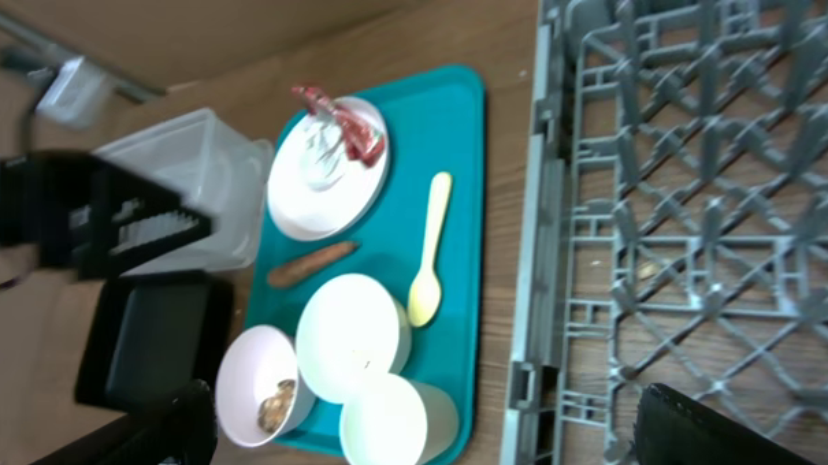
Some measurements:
Are my fingertips within 200 millimeters of the dish rack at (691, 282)? True or false?
false
